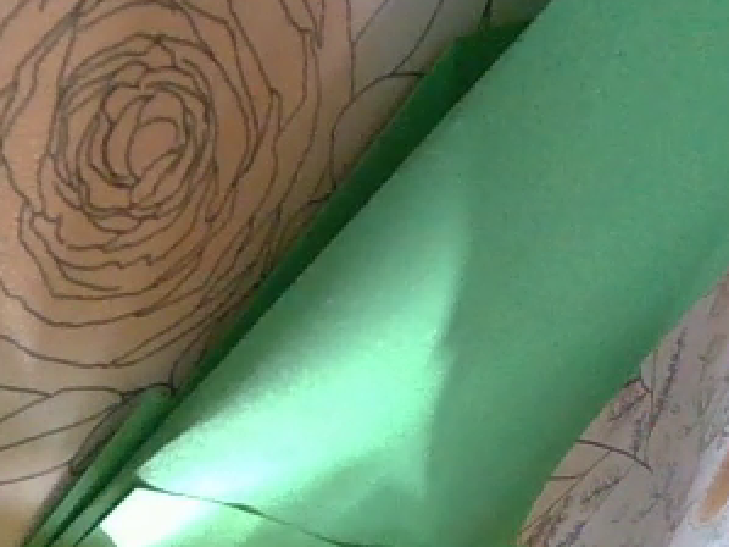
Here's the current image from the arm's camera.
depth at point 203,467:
9 centimetres
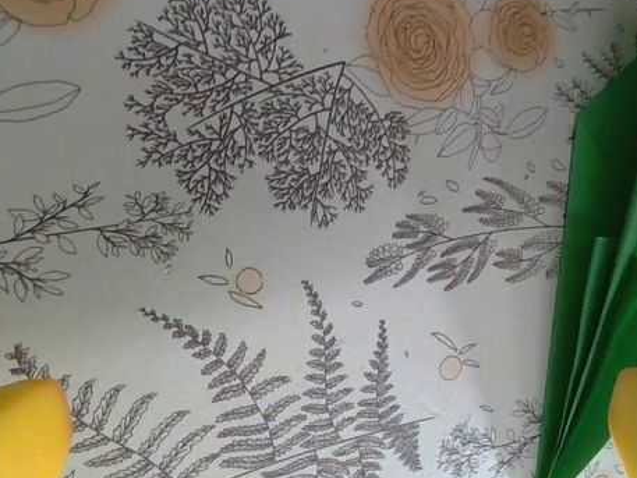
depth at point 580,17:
19 centimetres
